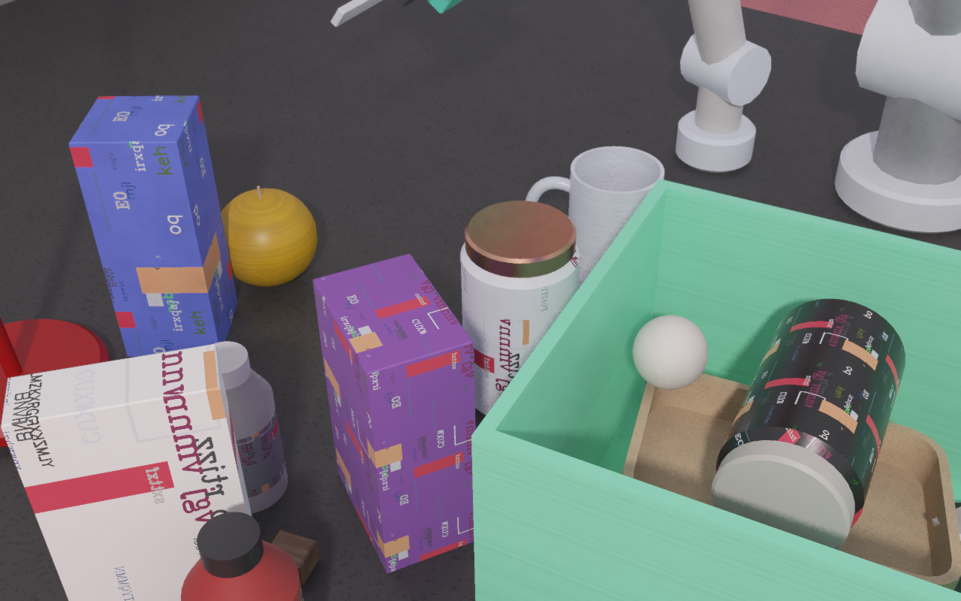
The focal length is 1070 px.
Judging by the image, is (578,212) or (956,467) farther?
(578,212)

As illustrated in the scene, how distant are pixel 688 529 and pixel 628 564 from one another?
0.151 ft

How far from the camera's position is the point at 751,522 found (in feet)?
1.511

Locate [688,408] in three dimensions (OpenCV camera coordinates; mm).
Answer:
(126, 65, 649)

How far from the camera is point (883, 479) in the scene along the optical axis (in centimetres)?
61.5

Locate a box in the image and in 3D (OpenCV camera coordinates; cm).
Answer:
(399, 407), at (-4.3, 5.8, 57.7)

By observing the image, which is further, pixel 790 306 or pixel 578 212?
pixel 578 212

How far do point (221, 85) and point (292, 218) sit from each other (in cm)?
40.3

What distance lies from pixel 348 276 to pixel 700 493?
0.233m

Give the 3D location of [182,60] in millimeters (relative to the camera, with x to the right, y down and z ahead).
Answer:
(-344, -277, 1238)

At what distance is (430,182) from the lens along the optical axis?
3.329ft

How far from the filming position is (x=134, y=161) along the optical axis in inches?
28.06

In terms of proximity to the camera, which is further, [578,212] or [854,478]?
[578,212]

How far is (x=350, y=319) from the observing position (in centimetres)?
58.9

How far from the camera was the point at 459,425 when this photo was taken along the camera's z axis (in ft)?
1.985

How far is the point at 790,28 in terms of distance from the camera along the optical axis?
129.0 centimetres

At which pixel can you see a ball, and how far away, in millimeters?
[670,352], 595 millimeters

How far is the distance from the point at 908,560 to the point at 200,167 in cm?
52.1

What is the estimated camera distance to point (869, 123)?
1.097 m
